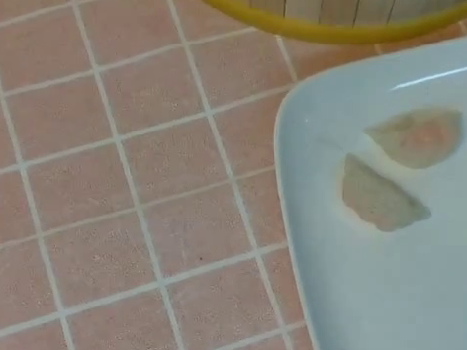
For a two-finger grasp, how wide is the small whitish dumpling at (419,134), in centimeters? I'd put it at 2.9 cm.
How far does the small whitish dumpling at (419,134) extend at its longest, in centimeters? Estimated 4.2 cm.
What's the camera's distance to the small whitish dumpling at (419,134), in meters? The depth is 0.443 m.
